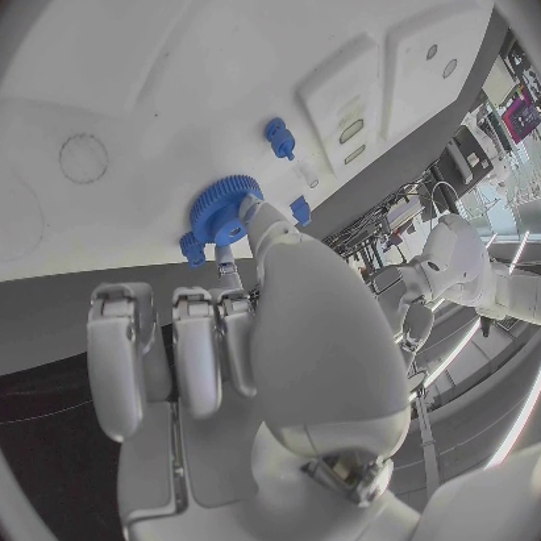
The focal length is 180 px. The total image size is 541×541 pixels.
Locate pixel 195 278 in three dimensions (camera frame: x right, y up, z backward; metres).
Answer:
(-0.104, -0.009, -0.233)

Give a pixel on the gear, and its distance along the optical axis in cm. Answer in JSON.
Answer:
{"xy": [223, 211], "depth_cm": 12.0}

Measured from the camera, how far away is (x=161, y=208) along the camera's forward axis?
101 millimetres

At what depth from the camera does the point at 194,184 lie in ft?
0.334

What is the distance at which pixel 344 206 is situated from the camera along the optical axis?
32.1cm

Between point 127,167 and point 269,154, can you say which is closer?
point 127,167

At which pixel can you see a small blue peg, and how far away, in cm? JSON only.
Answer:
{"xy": [277, 137], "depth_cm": 9.1}

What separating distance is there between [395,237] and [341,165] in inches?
35.85

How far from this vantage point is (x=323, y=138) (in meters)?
0.113

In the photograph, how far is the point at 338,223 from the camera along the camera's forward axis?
0.438 m

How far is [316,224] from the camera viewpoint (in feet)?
1.101

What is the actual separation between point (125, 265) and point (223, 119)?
0.406ft

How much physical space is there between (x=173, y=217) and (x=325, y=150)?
4.93 inches

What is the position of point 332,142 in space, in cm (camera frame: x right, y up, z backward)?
(4.9, 8.0, -12.1)

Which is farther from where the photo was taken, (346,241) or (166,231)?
(346,241)

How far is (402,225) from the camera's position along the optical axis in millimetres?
766

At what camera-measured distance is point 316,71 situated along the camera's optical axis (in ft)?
0.228

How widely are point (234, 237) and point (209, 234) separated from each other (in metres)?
0.021

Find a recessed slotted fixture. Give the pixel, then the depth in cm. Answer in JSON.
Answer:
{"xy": [350, 123], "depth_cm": 10.7}

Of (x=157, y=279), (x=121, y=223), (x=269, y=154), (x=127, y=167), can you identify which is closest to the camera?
(x=127, y=167)
